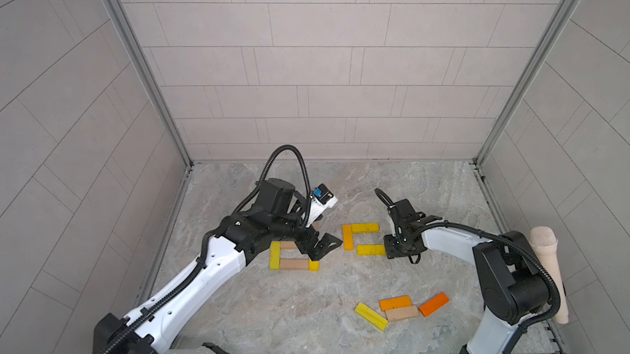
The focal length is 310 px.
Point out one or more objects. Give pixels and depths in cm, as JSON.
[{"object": "natural wood block", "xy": [286, 264], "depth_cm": 94.3}]
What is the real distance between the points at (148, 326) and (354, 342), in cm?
55.8
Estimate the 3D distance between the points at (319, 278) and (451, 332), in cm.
38.7
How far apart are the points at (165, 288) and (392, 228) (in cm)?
74.5
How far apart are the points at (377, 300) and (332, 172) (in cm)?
51.1
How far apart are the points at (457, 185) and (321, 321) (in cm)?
70.9
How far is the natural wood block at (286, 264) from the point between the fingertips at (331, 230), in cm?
27.7
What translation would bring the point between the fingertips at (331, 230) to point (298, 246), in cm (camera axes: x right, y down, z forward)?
-7.4, 2.5, -7.0
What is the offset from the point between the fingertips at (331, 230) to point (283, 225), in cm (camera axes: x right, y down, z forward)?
-10.1, -2.6, -11.6
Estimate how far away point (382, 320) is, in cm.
82.1
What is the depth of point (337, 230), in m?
1.033
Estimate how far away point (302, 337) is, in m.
0.816
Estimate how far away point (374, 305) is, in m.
0.868
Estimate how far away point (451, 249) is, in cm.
62.7
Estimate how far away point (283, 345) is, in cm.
80.7
